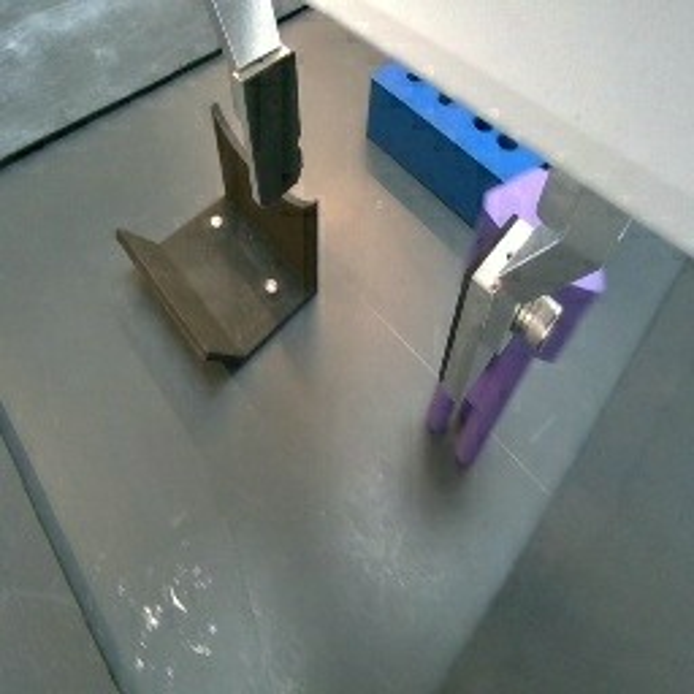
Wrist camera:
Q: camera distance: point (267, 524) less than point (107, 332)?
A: Yes.
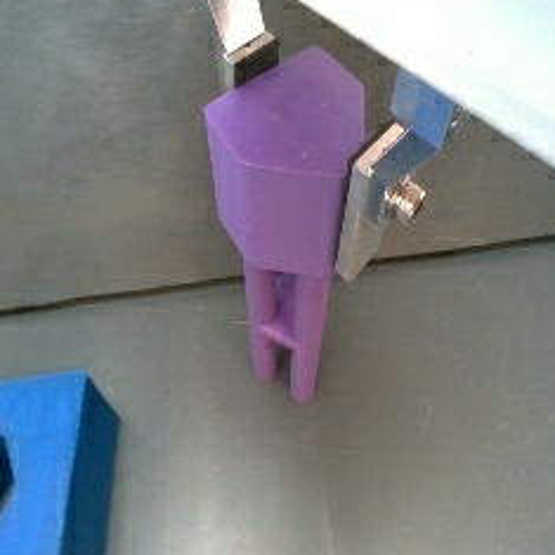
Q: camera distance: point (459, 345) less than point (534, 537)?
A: No.
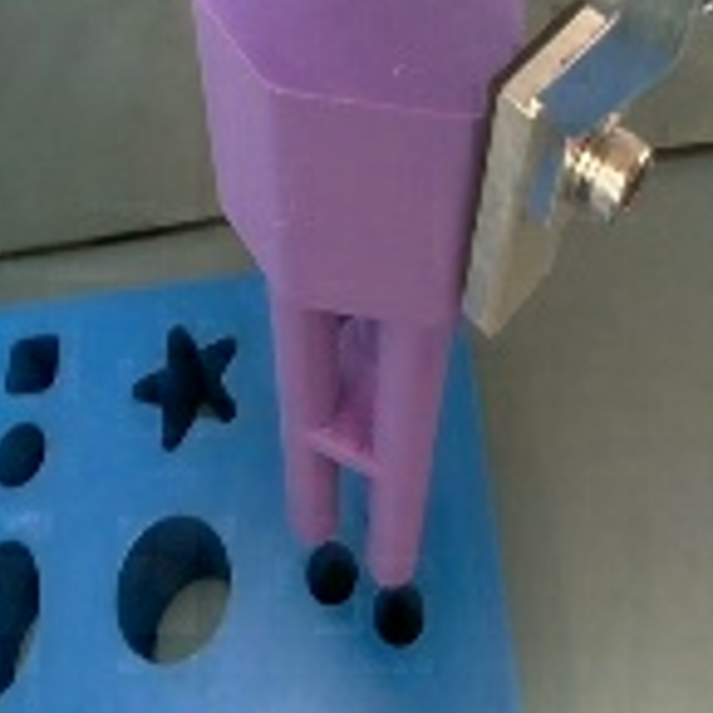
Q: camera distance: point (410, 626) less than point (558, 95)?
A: No.
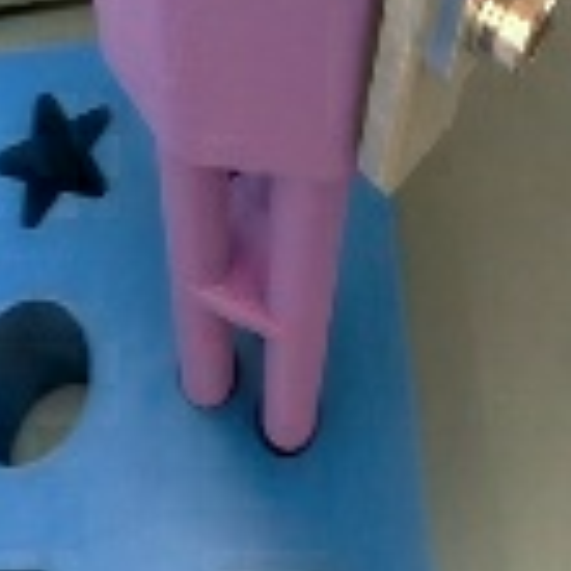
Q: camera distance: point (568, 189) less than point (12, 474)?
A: No.
